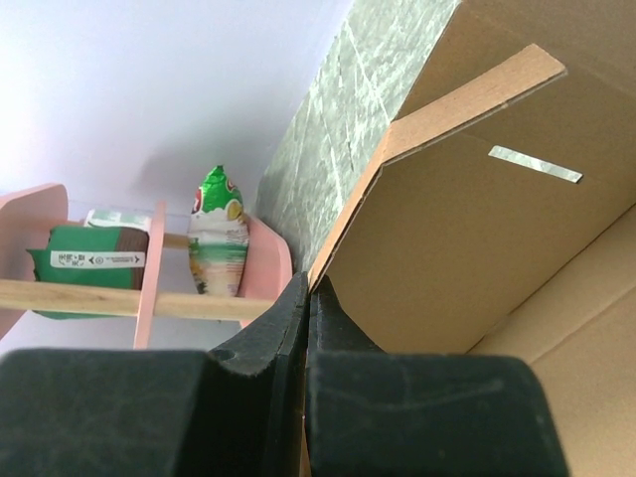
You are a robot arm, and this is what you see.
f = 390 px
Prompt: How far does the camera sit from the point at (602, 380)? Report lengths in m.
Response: 0.169 m

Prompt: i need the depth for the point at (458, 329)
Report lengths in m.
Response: 0.213 m

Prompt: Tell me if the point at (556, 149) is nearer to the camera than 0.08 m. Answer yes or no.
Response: No

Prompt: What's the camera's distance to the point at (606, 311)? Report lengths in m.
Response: 0.172 m

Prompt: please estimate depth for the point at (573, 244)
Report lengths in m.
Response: 0.179 m

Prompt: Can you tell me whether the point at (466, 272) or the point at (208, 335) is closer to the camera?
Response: The point at (466, 272)

